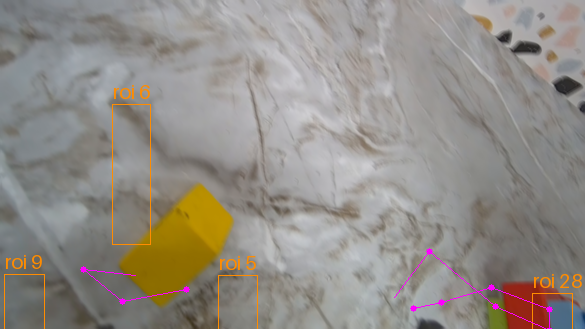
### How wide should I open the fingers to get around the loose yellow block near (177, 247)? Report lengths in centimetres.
Around 2.9 centimetres, I'd say.

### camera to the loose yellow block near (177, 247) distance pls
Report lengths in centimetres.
Maybe 14.1 centimetres.

